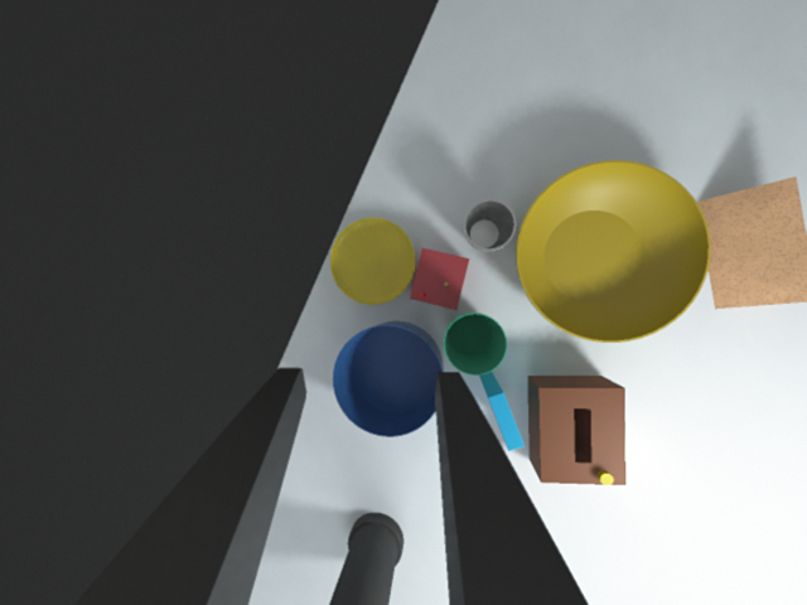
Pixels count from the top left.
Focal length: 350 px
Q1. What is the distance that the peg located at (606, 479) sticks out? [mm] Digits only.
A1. 10

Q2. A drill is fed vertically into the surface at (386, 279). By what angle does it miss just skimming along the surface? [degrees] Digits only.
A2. 90

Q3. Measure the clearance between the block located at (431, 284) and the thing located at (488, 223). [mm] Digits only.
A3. 16

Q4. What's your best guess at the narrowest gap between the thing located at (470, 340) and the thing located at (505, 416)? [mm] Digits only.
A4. 20

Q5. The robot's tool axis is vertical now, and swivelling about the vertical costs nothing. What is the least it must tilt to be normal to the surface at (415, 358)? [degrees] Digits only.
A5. 0

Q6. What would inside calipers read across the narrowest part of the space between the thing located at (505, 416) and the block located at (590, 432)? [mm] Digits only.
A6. 35

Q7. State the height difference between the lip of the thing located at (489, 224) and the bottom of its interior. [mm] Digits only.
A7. 73

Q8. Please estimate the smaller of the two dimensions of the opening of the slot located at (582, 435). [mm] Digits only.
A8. 22

